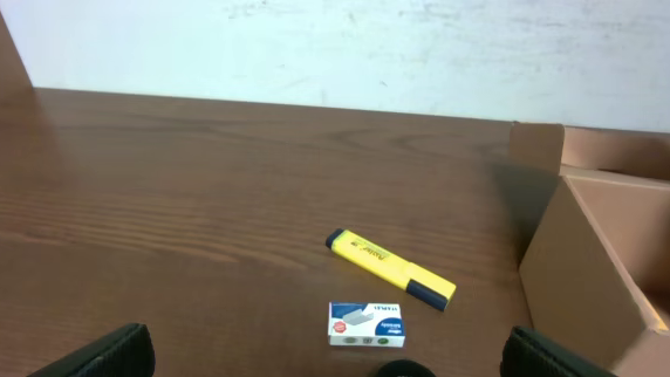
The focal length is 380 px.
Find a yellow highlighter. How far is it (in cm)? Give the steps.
Pixel: (411, 279)
Edges: (332, 234), (450, 299)
Span in pixels = √((450 − 332)² + (299 − 234)²) = 135 px
Actual span ≈ 11.3 cm
Depth = focal length × actual span ÷ span in pixels = 380 × 11.3 ÷ 135 = 31.8 cm
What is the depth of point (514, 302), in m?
0.31
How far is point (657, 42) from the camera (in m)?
0.51
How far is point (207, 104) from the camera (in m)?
0.60
